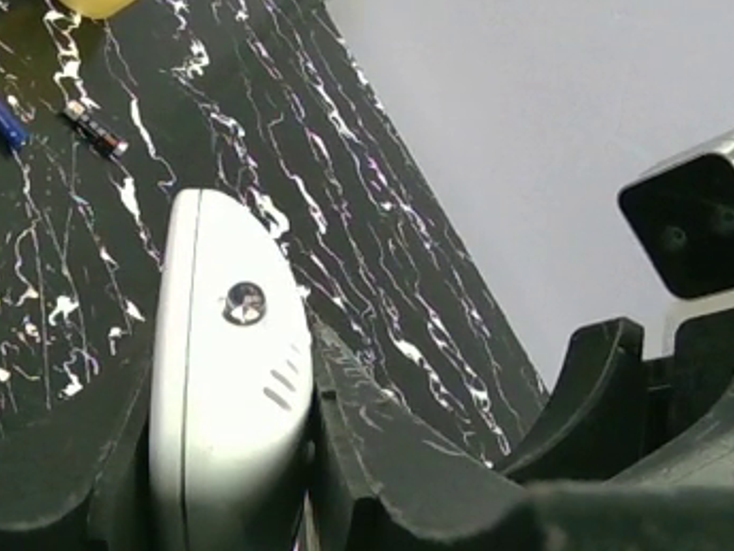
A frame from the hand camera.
**Question:** closer to camera: point (x=452, y=171) or point (x=294, y=515)? Use a full sentence.
**Answer:** The nearer to the camera, of point (x=452, y=171) and point (x=294, y=515), is point (x=294, y=515).

**Question:** What's the distance from my viewpoint to point (x=641, y=132) in centimetres? Roughly is fine. Use a full sentence.
**Answer:** The distance between the camera and point (x=641, y=132) comes out to 77 centimeters.

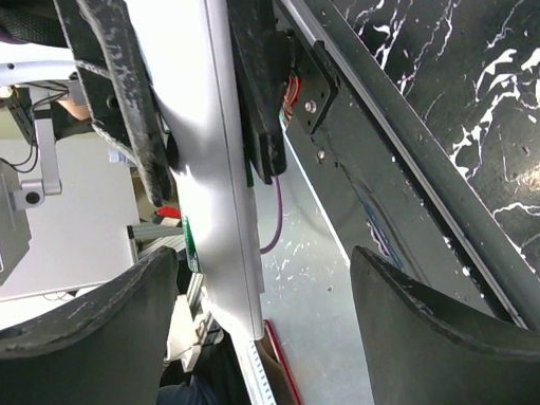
**Question:** closer to camera: point (x=140, y=33) or point (x=497, y=16)? Use a full sentence.
**Answer:** The nearer to the camera, of point (x=140, y=33) and point (x=497, y=16), is point (x=140, y=33).

**Question:** What's the distance from my viewpoint to point (x=480, y=51) in centimetres? Roughly is fine. Use a full sentence.
**Answer:** The distance between the camera and point (x=480, y=51) comes out to 28 centimeters.

